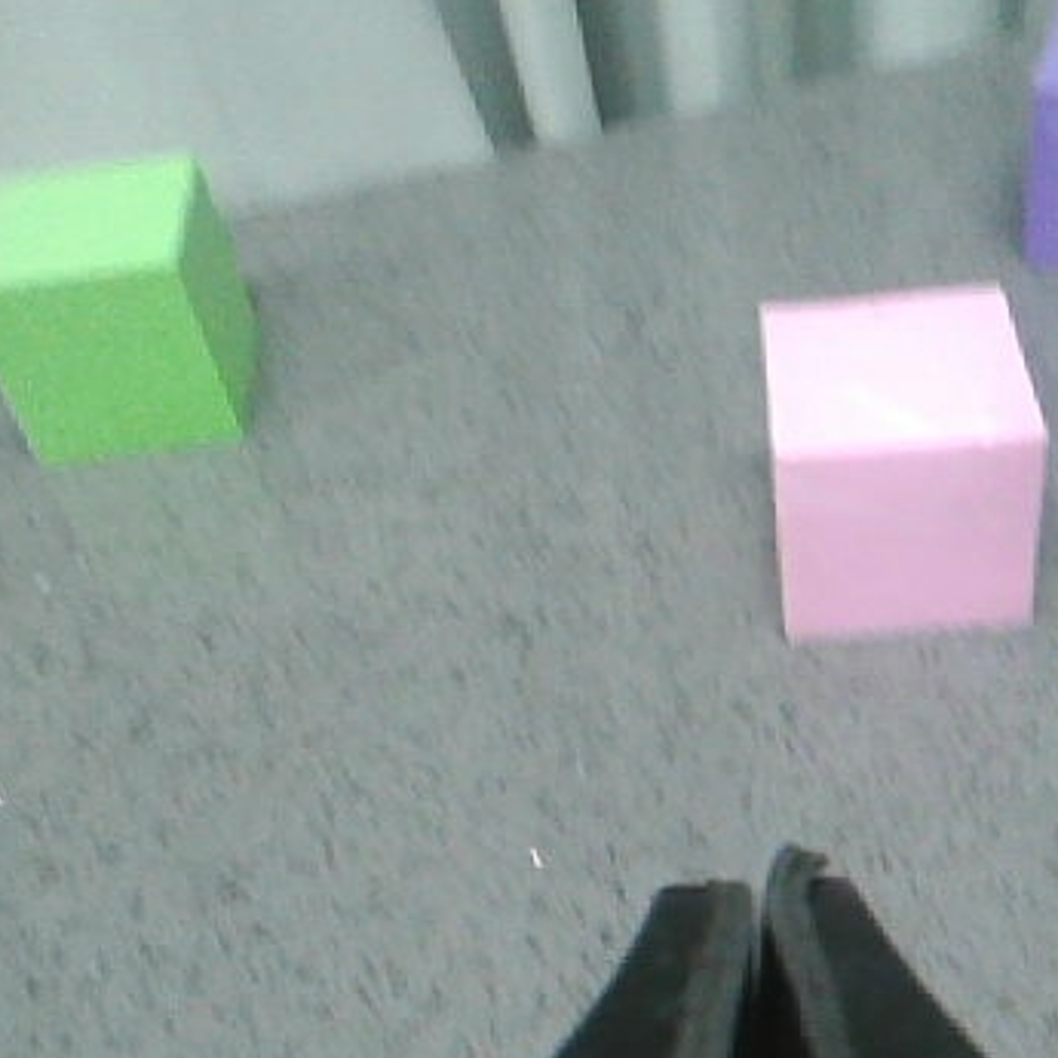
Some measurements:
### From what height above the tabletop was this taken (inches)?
10.7 inches

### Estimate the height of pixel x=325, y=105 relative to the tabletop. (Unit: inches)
1.2 inches

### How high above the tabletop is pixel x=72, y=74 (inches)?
2.2 inches

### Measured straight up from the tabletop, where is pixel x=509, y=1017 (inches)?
0.0 inches

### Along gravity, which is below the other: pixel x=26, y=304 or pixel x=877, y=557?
pixel x=877, y=557

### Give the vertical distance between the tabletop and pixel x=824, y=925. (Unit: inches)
6.9 inches

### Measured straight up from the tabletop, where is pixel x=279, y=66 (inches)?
1.9 inches

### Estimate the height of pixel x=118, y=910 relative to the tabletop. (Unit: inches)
0.0 inches

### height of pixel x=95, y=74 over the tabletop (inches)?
2.2 inches

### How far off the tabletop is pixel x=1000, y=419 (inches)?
2.4 inches

